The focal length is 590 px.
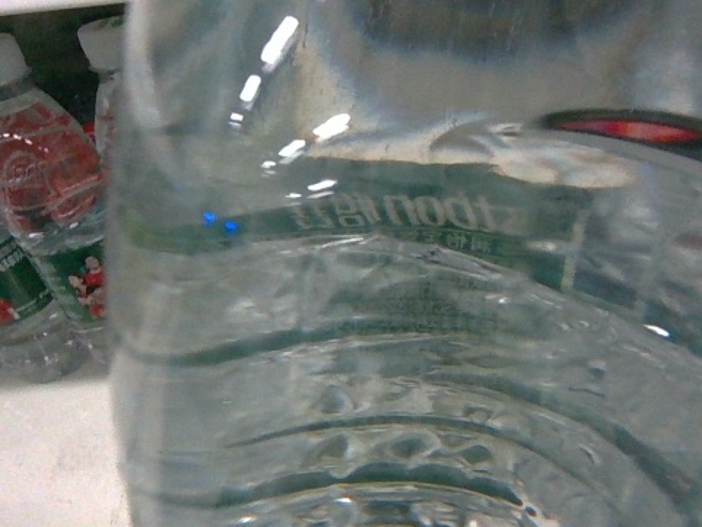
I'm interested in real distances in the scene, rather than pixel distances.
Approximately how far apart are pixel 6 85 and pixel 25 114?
0.65 inches

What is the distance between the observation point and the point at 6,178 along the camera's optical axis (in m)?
0.322

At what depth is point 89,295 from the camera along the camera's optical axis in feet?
1.183

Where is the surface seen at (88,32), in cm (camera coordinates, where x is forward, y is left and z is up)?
(29.0, 12.8, 11.3)

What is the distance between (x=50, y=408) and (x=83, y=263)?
0.414 feet

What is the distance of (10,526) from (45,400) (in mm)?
94

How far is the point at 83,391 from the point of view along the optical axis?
16.18 inches

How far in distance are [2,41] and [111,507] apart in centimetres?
25.9

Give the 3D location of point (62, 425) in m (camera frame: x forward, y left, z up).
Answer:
(0.390, 0.194, -0.109)

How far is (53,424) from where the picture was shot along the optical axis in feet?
1.287

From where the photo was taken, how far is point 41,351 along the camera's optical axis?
0.404 meters

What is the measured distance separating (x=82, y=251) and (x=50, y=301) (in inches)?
2.83

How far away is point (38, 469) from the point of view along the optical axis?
366 mm

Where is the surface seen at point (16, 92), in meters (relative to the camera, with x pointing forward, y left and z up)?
(0.309, 0.174, 0.089)

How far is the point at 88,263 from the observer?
0.349m

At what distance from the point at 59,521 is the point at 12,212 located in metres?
0.180

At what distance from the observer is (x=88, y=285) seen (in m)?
0.356

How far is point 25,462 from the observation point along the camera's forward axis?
0.371 meters
